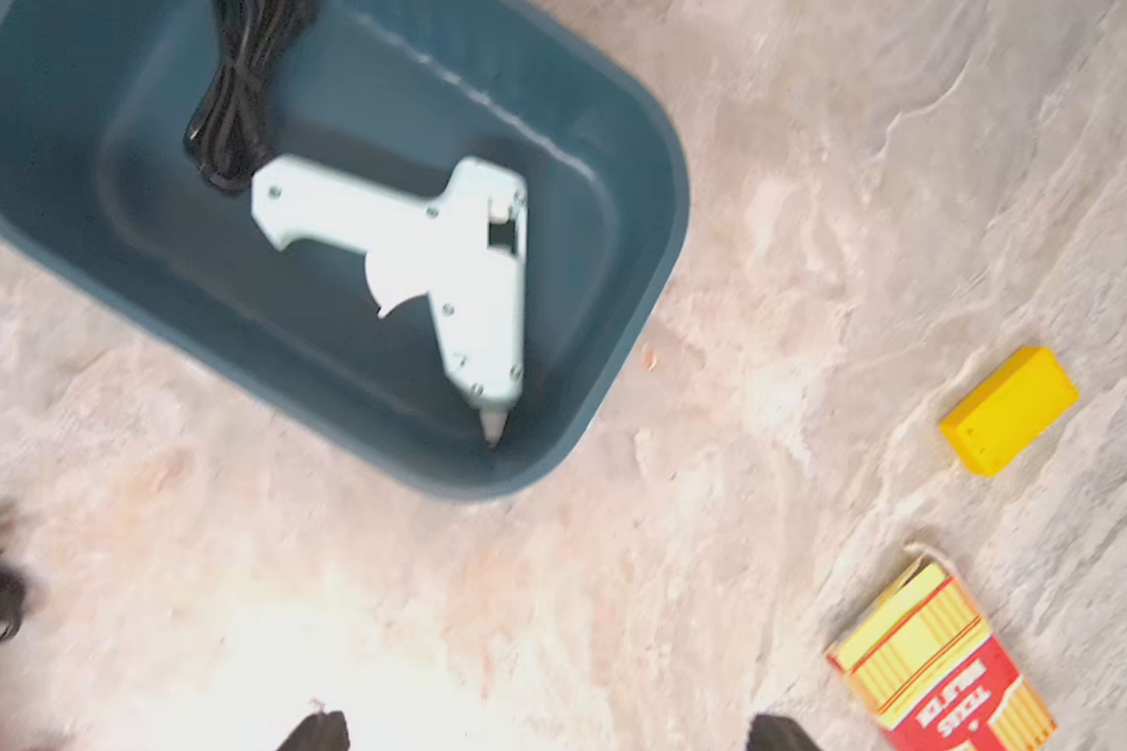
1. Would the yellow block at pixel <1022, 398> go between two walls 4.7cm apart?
yes
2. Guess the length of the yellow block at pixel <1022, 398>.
approx. 6.7cm
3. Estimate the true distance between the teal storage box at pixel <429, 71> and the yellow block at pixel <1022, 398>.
approx. 32.3cm
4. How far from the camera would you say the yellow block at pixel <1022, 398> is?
approx. 31.5cm
